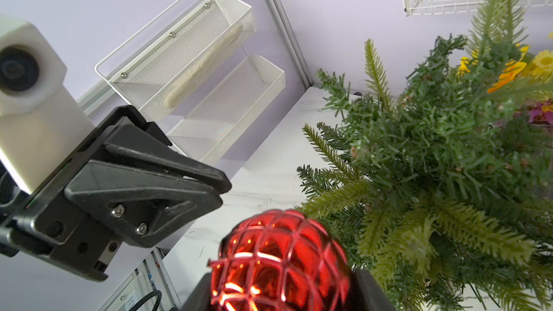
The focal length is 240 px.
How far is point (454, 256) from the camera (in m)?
0.22
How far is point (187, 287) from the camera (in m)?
0.60
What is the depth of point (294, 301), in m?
0.07
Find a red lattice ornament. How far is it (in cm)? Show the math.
Position in the image: (281, 273)
Opposite edges: (211, 291), (349, 288)
Apparent span = √((349 − 211)² + (291 − 288)²) = 138 px
True span ≈ 4.2 cm
Distance from the camera = focal length × true span / apparent span = 240 × 4.2 / 138 = 7.3 cm
